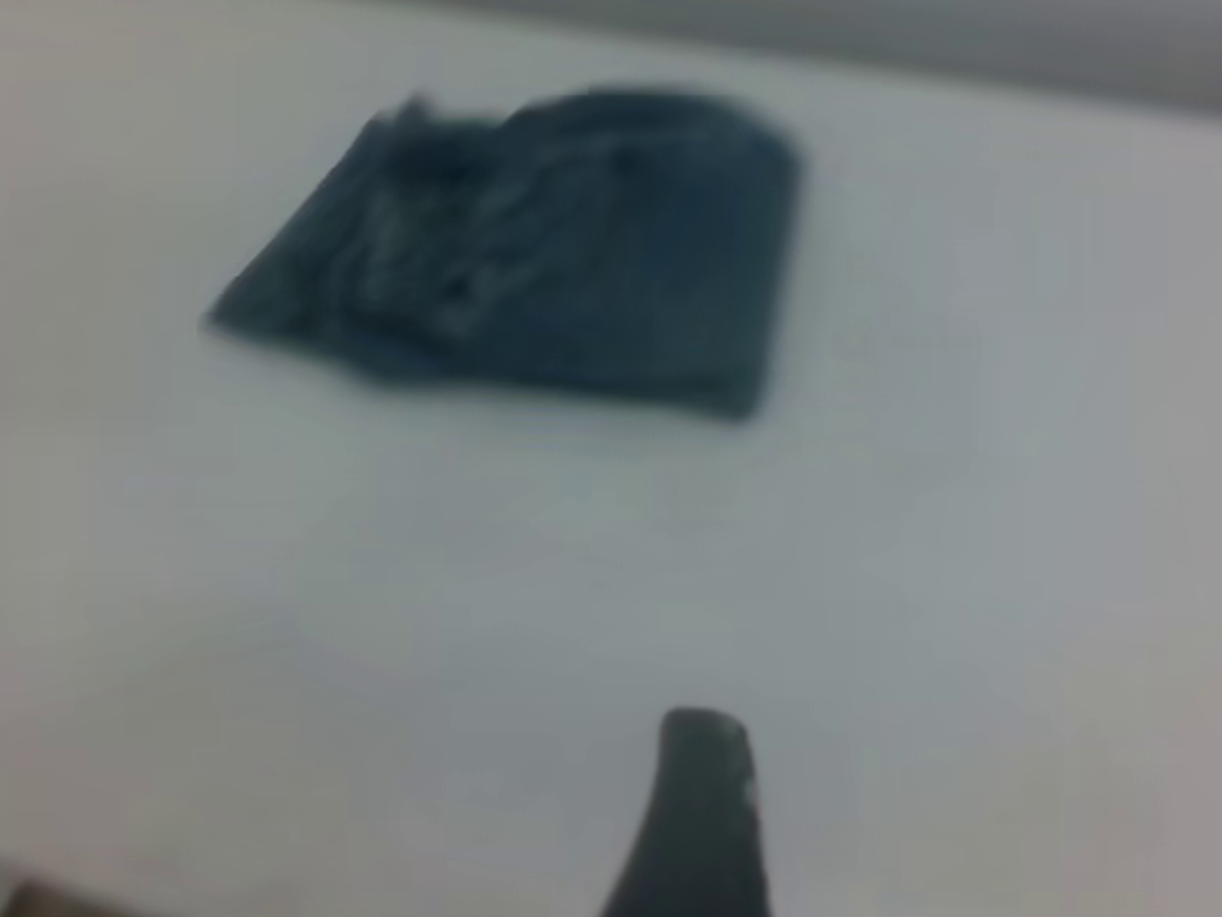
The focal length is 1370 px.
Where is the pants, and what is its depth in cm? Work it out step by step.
Pixel: (546, 252)
Edge pixels: (297, 211), (783, 264)
Span in pixels = √((783 - 297)² + (264 - 211)²) = 489 px
Real span ≈ 26.4 cm
Distance from the camera = focal length × real span / span in pixels = 1370 × 26.4 / 489 = 74.0 cm
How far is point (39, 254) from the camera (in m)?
0.789
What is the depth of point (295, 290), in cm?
70.5
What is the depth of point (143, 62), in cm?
89.7
